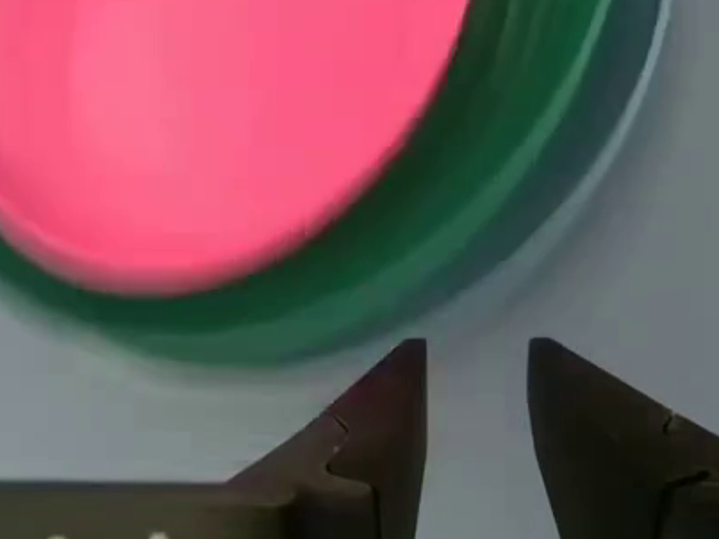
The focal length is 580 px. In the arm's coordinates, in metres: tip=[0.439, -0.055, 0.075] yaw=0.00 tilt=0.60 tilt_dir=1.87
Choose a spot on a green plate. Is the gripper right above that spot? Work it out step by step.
Green plate: at (366, 266)
Spot straight below the gripper: (503, 383)
Error right in the picture: about -0.033 m
Error up in the picture: about 0.030 m
Picture right, in the arm's axes = (cos(yaw), sin(yaw)) = (cos(0.00), sin(0.00)) = (1.000, 0.000)
Picture up, in the arm's axes = (-sin(yaw), cos(yaw)) = (0.000, 1.000)
Move = error right * picture right + error up * picture up = -0.033 * (1.000, 0.000) + 0.030 * (0.000, 1.000) = (-0.033, 0.030) m
Goal = tip + move = (0.439, -0.055) + (-0.033, 0.030) = (0.406, -0.025) m
Distance to move = sqrt((-0.033)^2 + 0.030^2) = 0.045 m
Lined up (within 0.02 m)? 0.045 >= 0.02, so no
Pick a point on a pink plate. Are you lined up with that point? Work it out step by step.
Pink plate: at (188, 86)
Spot straight below the gripper: (503, 383)
Error right in the picture: about -0.096 m
Error up in the picture: about 0.094 m
Picture right, in the arm's axes = (cos(yaw), sin(yaw)) = (cos(0.00), sin(0.00)) = (1.000, 0.000)
Picture up, in the arm's axes = (-sin(yaw), cos(yaw)) = (0.000, 1.000)
Move = error right * picture right + error up * picture up = -0.096 * (1.000, 0.000) + 0.094 * (0.000, 1.000) = (-0.096, 0.094) m
Goal = tip + move = (0.439, -0.055) + (-0.096, 0.094) = (0.343, 0.039) m
Distance to move = sqrt((-0.096)^2 + 0.094^2) = 0.134 m
Lined up (within 0.02 m)? 0.134 >= 0.02, so no
